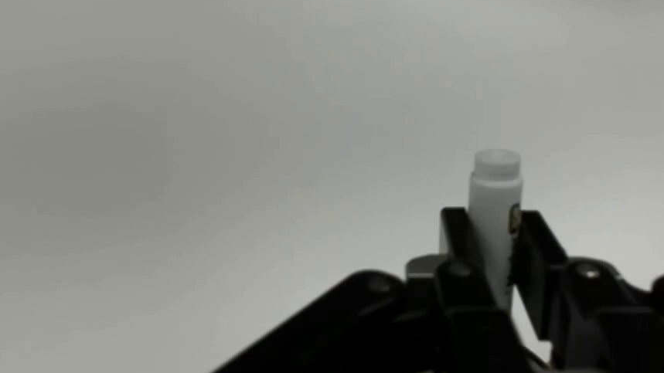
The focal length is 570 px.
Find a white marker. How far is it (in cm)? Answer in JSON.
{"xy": [498, 182], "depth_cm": 15.8}
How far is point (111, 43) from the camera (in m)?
0.35
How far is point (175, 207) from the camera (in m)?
0.31
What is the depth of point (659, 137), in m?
0.42
